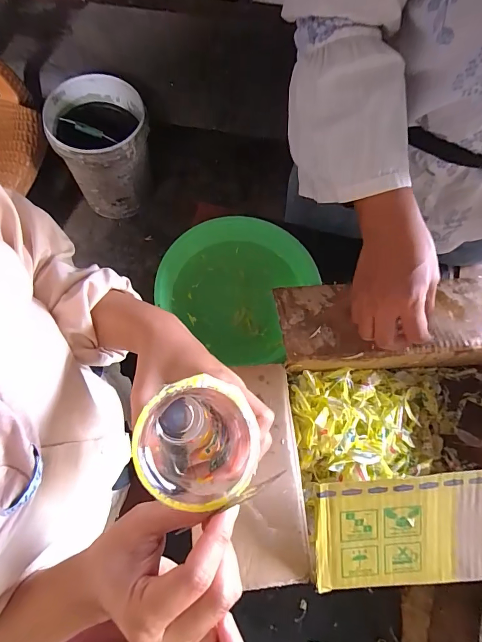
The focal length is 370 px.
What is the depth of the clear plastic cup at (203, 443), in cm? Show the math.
Opposite edges: (197, 375), (197, 512)
Physical span ~ 9.9 cm
Span in pixels = 512 - 375 = 137 px
Depth = focal length * physical span / span in pixels = 370 * 9.9 / 137 = 26.7 cm
